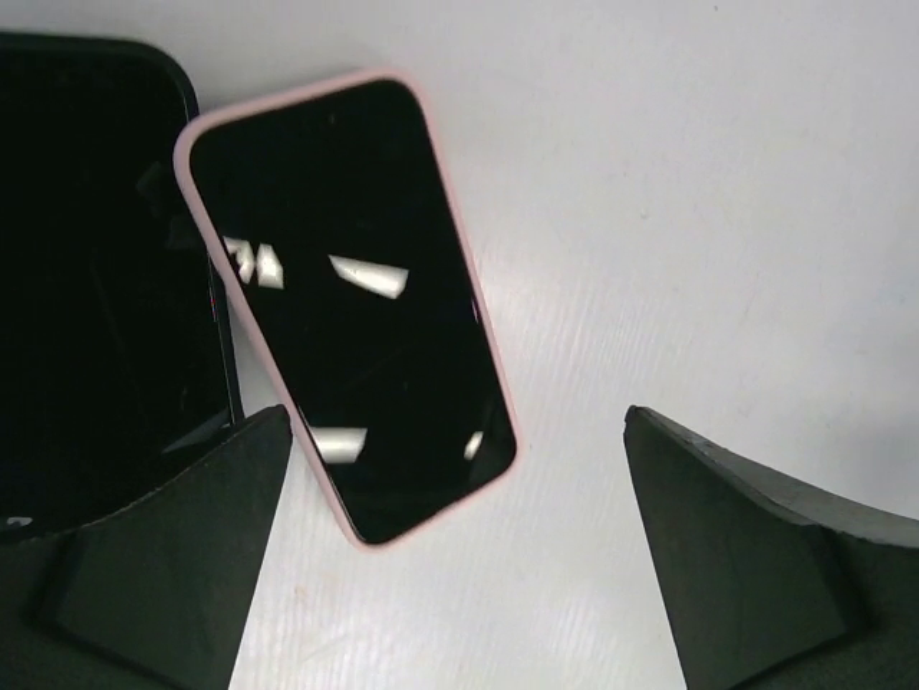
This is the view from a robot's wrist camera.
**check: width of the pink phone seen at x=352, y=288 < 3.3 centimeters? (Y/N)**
N

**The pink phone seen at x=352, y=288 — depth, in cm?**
Its depth is about 17.8 centimeters.

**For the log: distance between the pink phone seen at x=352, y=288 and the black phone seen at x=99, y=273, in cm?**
Just about 6.9 centimeters.

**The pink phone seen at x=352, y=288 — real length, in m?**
0.149 meters.

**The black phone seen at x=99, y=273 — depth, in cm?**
Approximately 15.2 centimeters.

